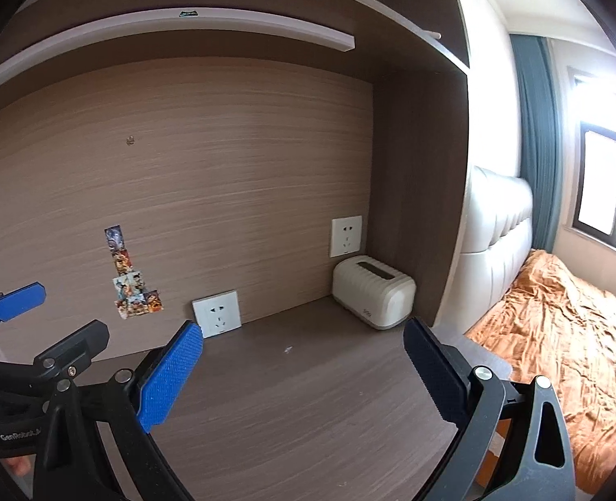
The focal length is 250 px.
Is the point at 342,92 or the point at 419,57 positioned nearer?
the point at 419,57

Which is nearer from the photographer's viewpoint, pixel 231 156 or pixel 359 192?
pixel 231 156

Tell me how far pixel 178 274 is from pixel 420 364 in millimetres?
385

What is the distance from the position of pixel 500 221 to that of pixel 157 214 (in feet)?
3.338

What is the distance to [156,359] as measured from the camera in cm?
7.4

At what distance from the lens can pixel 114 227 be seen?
289 millimetres

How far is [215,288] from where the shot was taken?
41.8 centimetres

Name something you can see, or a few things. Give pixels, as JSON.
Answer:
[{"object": "orange bed", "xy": [556, 333]}]

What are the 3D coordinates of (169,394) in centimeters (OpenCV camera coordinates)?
(-5.1, 5.3, 7.0)

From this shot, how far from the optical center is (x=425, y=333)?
8.9cm

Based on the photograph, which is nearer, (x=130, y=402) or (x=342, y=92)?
(x=130, y=402)

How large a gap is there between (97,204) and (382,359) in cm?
52.2

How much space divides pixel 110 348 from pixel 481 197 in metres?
0.975

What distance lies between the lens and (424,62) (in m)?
0.288

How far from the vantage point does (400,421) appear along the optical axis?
10.67 inches

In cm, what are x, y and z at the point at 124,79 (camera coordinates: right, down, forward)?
(-26.2, -24.8, 22.0)

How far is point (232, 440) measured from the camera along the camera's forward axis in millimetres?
243

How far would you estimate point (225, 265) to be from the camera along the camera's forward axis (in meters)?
0.415
